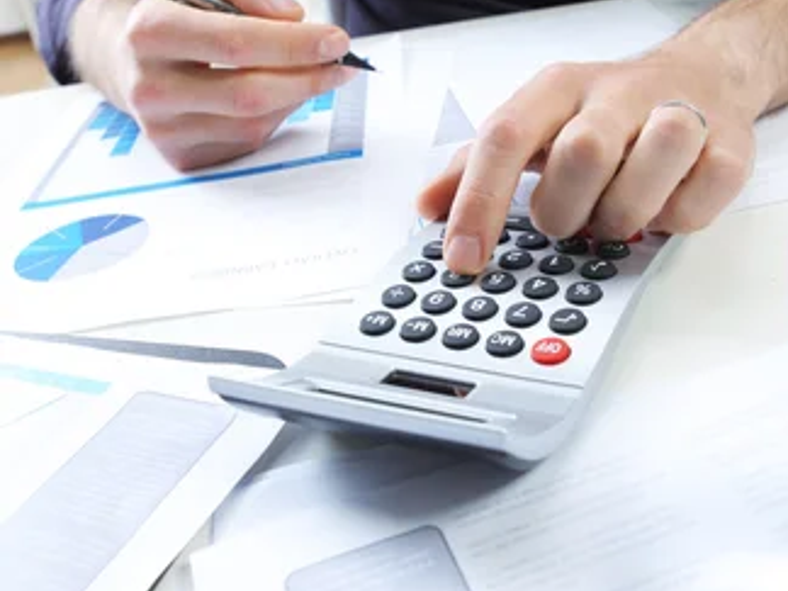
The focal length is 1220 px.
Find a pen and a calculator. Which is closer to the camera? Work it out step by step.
Pen: at (212, 3), depth ≈ 61.2 cm
Calculator: at (468, 341), depth ≈ 43.9 cm
Comparison: 43.9 < 61.2
Closer: calculator
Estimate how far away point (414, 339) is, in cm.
44.3
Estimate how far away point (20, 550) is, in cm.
39.9
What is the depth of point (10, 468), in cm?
43.1
